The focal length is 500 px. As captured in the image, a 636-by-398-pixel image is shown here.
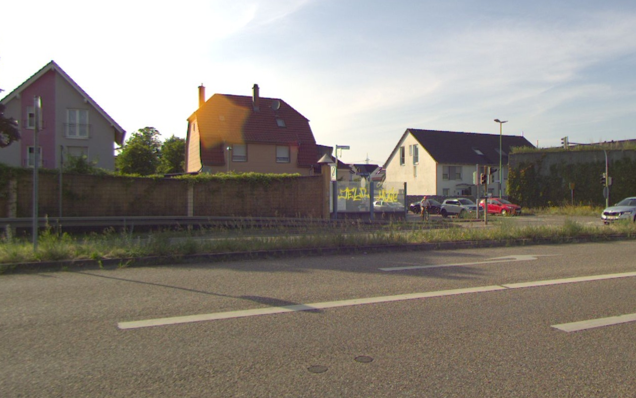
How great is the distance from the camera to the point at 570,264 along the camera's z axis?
8.80m

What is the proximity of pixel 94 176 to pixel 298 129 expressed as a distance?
91.9 ft

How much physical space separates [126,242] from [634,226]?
14.4 m

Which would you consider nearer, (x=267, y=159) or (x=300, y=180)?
(x=300, y=180)

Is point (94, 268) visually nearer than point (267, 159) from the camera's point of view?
Yes

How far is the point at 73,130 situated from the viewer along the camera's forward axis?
1524 inches

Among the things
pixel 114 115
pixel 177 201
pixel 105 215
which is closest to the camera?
pixel 105 215

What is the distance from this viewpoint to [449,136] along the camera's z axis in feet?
214

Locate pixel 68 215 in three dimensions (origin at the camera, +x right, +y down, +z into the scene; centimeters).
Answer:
(-846, 52, 1790)

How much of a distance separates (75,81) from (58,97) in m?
1.66

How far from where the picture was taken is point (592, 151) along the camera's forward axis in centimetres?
5009

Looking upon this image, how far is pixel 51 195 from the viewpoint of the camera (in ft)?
62.9

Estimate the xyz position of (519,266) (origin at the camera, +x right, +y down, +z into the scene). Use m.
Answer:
(3.52, 1.14, 8.43)

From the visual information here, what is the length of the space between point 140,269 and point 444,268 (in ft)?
16.1

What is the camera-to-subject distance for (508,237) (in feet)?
40.6

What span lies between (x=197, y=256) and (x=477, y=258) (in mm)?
5290

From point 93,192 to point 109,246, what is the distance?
1158 centimetres

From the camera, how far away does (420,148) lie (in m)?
62.1

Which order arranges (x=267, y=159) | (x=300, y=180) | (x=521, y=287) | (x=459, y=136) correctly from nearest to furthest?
(x=521, y=287)
(x=300, y=180)
(x=267, y=159)
(x=459, y=136)

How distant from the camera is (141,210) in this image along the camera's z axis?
18.7 metres

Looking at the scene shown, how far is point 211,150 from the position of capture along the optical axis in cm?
4225

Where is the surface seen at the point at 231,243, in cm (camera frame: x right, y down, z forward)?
(-167, 84, 999)

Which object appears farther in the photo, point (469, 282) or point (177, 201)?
point (177, 201)
